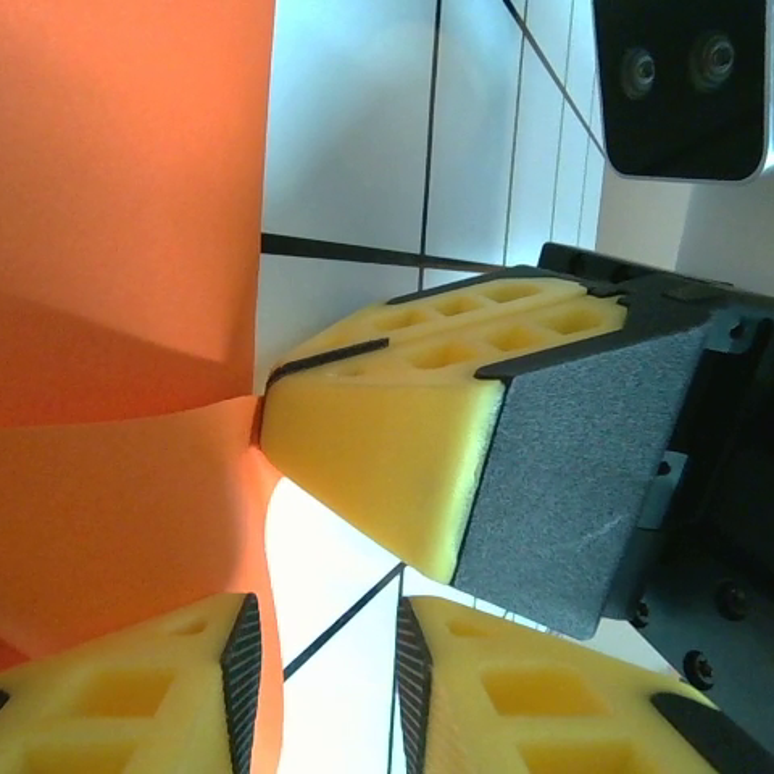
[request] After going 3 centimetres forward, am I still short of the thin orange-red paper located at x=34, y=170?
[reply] No
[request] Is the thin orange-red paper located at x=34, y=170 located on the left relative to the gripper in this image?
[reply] Yes
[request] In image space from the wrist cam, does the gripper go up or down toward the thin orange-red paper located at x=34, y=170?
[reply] up
